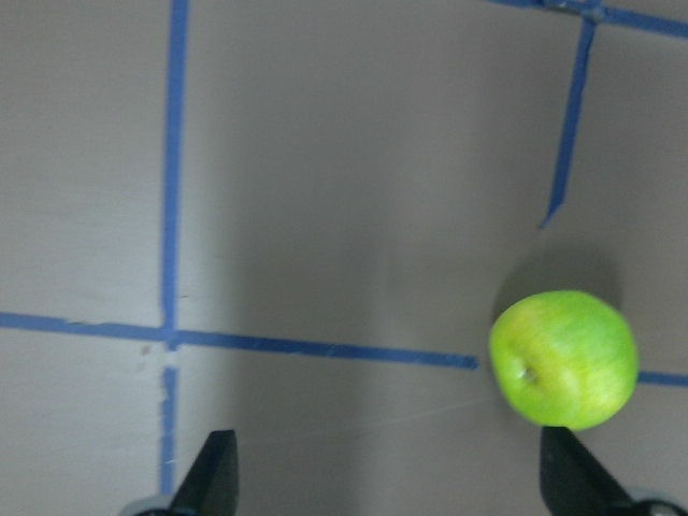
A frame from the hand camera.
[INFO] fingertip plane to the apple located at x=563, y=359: 13 centimeters
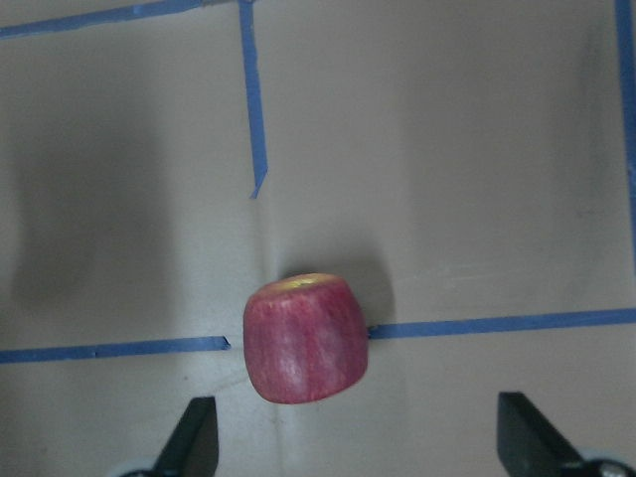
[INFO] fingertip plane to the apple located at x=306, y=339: 10 centimeters
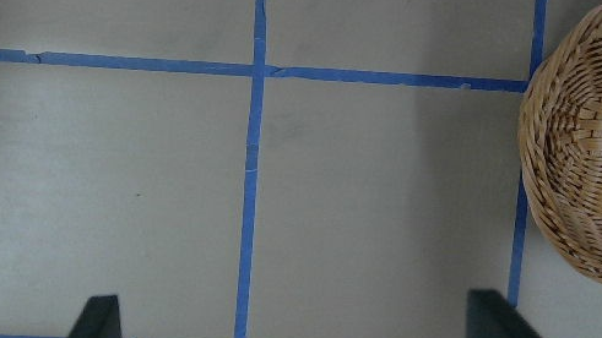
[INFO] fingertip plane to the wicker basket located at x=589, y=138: 32 centimeters
